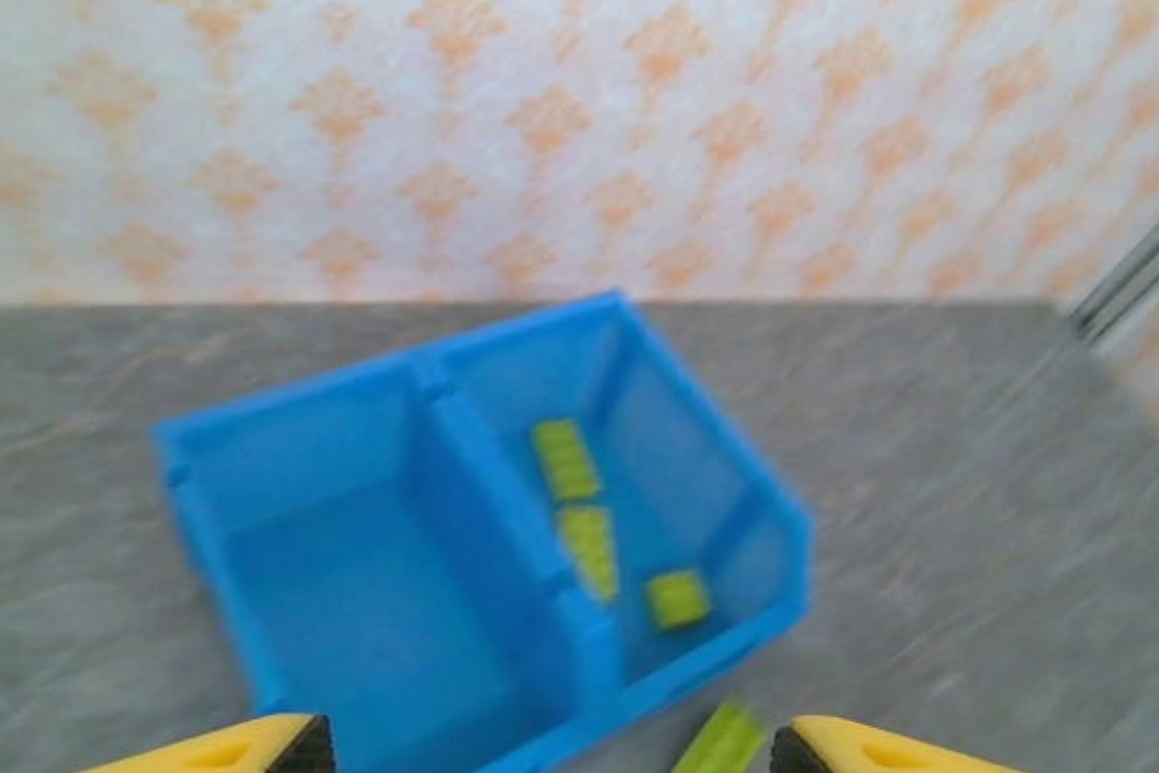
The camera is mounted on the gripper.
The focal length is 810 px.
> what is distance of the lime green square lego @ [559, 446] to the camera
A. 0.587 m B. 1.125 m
A
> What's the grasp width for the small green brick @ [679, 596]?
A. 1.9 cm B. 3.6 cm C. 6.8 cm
B
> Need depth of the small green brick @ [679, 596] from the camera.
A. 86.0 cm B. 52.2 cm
B
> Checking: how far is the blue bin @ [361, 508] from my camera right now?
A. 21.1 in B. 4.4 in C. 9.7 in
A
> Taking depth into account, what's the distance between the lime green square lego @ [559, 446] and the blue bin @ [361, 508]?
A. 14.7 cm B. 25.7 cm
A
